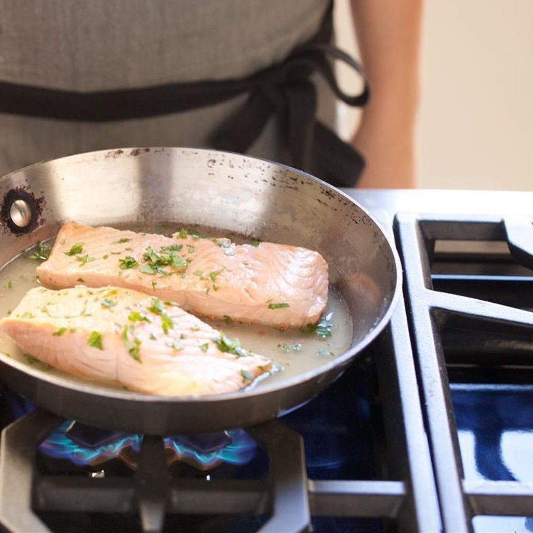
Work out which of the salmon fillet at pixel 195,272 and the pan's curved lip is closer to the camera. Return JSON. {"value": "pan's curved lip"}
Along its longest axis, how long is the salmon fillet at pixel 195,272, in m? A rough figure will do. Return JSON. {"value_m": 0.17}
